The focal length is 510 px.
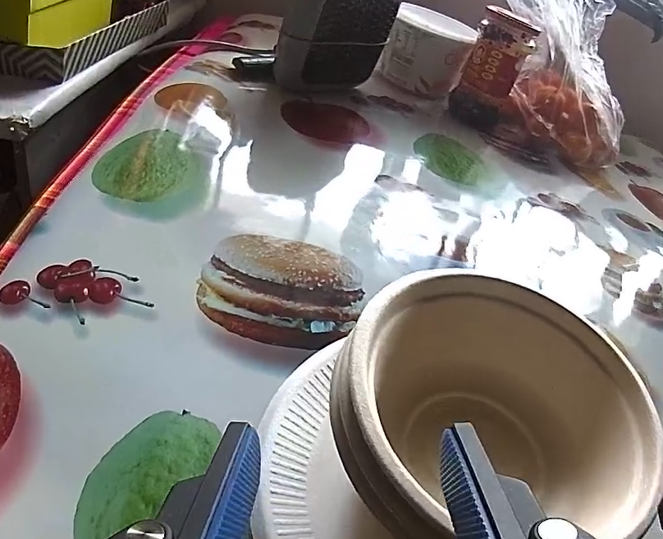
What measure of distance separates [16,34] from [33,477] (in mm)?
427

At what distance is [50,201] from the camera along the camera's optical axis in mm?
289

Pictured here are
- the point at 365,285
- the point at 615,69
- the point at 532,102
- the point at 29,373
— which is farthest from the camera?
the point at 615,69

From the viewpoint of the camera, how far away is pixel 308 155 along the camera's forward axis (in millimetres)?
395

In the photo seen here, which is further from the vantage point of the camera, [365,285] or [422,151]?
[422,151]

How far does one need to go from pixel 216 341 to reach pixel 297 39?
0.310 meters

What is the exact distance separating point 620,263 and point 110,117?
46.6 cm

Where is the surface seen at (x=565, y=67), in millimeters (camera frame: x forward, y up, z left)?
(531, 250, -281)

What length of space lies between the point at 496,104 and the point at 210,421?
47.0 cm

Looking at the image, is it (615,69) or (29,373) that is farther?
(615,69)

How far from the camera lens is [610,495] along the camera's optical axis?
0.155 metres

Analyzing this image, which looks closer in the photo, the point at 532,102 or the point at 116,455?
the point at 116,455

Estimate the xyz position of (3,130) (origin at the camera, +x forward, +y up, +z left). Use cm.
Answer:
(36.0, 12.6, 28.4)

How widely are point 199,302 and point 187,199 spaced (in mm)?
90

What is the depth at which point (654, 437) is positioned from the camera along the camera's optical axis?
159mm

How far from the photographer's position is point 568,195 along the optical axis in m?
0.482

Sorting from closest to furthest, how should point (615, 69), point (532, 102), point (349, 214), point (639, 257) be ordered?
1. point (349, 214)
2. point (639, 257)
3. point (532, 102)
4. point (615, 69)

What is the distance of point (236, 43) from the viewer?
546 mm

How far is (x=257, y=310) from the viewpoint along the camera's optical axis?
26.6cm

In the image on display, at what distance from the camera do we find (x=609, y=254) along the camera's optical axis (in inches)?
16.33

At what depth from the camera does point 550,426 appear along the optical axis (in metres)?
0.201

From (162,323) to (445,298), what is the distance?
0.457 ft

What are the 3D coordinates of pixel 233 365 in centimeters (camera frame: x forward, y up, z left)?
(23.7, -4.6, 4.8)
